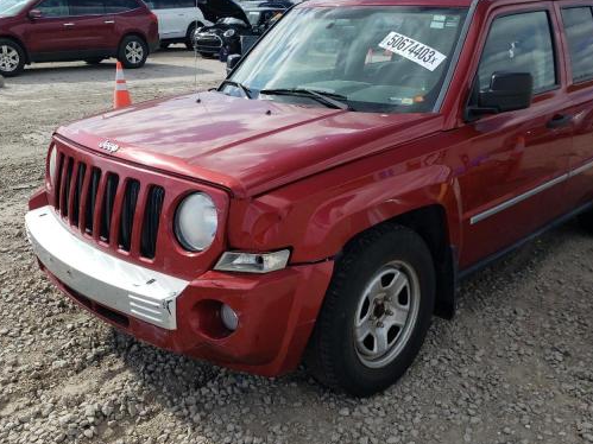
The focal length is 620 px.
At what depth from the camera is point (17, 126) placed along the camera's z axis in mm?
8273

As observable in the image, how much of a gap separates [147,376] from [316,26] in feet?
7.40

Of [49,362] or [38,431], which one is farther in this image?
[49,362]

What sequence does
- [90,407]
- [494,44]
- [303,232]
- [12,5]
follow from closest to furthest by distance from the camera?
[303,232] < [90,407] < [494,44] < [12,5]

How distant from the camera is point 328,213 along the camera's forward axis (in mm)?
2424

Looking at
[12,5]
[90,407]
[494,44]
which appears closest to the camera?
[90,407]

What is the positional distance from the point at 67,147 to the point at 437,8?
2.08 meters

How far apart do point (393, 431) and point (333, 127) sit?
138 centimetres

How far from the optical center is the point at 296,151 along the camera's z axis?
2.52 meters

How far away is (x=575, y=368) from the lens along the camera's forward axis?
10.5 ft

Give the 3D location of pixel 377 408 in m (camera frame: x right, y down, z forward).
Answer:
(0.37, 0.87, 2.86)

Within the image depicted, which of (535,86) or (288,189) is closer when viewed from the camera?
(288,189)

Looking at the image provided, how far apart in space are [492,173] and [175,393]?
6.41 ft

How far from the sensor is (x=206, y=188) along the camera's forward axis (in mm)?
2336

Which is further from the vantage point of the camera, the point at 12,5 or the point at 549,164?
the point at 12,5

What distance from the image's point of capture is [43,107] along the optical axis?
968cm

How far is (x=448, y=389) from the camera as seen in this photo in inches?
118

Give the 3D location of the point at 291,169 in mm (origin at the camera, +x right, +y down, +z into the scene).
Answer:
(-18, -207, 2410)

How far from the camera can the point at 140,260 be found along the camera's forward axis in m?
2.53

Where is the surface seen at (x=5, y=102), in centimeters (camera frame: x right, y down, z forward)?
(-470, -193, 1001)

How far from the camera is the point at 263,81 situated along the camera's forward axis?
3.64 m

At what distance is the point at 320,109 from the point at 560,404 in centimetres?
183

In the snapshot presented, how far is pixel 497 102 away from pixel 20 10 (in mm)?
12712
